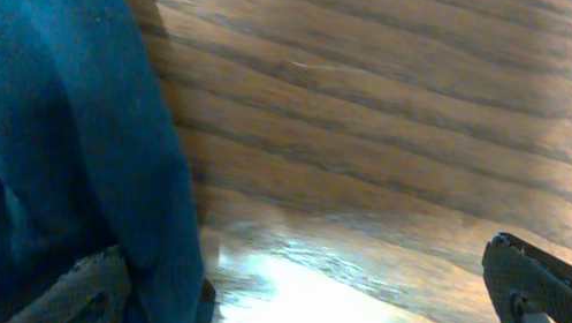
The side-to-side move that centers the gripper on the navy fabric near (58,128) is 62 millimeters to the left.
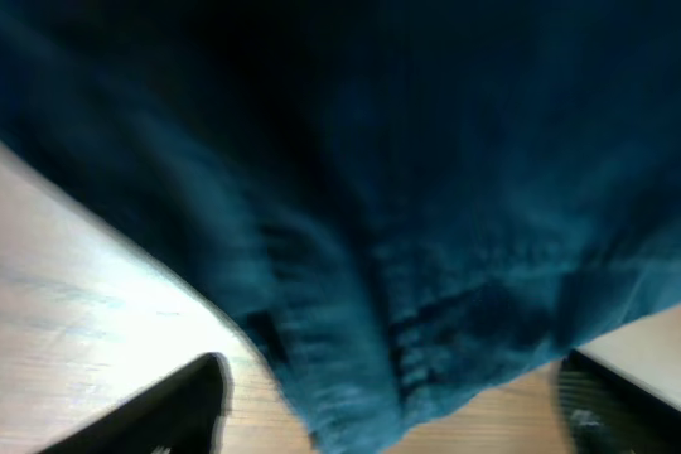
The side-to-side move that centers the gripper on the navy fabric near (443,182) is 13 millimeters to the right.
